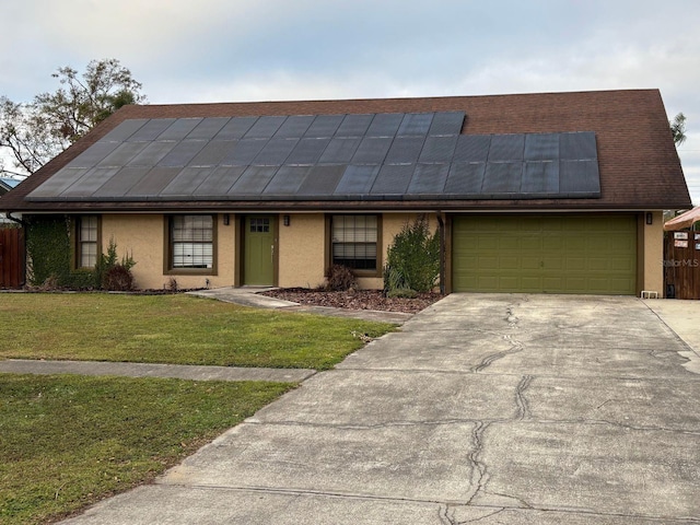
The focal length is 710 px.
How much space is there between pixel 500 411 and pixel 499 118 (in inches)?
666

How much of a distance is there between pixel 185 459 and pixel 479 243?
14353 mm

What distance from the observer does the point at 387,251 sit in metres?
19.3

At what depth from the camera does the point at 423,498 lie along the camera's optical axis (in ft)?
15.5

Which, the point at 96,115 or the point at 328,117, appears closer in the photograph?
the point at 328,117

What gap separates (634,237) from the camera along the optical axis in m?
18.0

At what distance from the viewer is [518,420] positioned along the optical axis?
6.46 m

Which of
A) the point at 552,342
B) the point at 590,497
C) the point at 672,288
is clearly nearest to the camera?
the point at 590,497

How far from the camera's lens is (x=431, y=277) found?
1897 centimetres

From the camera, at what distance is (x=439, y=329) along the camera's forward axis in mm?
12195

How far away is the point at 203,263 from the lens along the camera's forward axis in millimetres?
20688

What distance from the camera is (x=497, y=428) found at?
6.24 meters

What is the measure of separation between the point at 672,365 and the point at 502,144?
40.9ft

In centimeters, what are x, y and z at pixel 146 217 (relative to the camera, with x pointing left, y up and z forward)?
(598, 133, 2089)

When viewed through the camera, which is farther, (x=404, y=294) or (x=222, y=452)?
(x=404, y=294)

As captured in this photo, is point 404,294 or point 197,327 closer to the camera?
point 197,327

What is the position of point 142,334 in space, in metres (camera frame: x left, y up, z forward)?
(3.39, -1.17, 11.65)

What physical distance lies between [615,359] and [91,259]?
16.6 metres

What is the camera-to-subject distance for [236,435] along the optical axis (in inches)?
242

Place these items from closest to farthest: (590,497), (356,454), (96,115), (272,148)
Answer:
(590,497), (356,454), (272,148), (96,115)

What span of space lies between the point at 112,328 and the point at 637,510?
9.84m

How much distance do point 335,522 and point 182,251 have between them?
17.3 meters

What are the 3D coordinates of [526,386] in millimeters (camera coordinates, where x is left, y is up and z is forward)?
(-1925, -1353, 7766)
